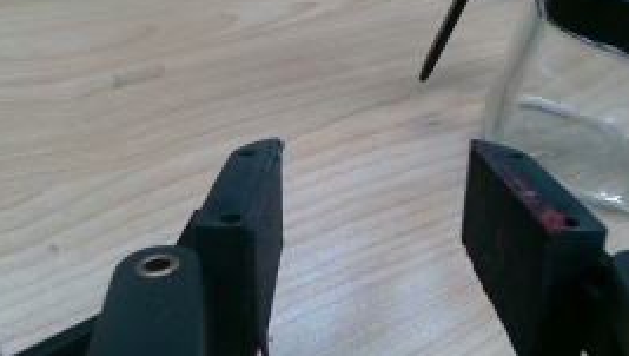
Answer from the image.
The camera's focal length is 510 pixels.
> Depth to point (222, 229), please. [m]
0.075
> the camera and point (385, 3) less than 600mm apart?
Yes
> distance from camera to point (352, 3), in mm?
298
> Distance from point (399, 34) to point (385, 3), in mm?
36
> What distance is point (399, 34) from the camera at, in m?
0.279
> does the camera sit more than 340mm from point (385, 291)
No
